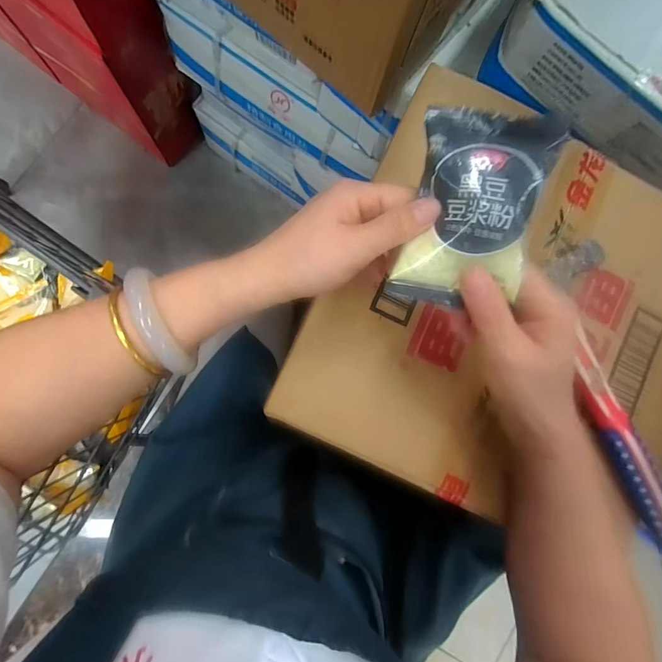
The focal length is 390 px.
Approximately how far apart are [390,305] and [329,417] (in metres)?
0.102

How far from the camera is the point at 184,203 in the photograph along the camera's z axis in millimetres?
1021

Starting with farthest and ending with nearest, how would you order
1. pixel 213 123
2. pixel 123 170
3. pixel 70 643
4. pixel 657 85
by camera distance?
1. pixel 123 170
2. pixel 213 123
3. pixel 657 85
4. pixel 70 643

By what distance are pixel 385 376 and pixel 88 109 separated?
1103mm

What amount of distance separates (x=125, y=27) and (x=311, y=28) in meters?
0.438

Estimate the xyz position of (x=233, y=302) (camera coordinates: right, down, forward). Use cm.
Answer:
(-5.7, -1.6, 22.8)

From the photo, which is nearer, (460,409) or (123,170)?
(460,409)

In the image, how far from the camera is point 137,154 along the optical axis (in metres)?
0.991

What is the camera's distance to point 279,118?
0.660 metres

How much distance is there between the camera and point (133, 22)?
2.094ft

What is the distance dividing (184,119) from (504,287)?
943 mm

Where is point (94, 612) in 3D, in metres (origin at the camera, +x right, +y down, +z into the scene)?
(-0.118, 0.141, 0.194)

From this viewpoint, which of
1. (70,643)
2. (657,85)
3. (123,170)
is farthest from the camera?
(123,170)

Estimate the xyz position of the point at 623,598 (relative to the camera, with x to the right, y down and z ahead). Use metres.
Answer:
(0.199, 0.182, 0.263)

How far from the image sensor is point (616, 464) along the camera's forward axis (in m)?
0.310

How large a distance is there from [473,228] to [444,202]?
0.023 meters

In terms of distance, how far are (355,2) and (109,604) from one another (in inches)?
18.34

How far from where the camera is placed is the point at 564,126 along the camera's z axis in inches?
15.82

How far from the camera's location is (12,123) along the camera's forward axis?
93.0 centimetres

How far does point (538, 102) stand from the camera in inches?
15.82

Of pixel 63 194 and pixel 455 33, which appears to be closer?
pixel 455 33

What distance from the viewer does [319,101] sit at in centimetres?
57.9

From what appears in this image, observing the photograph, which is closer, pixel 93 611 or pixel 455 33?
pixel 93 611
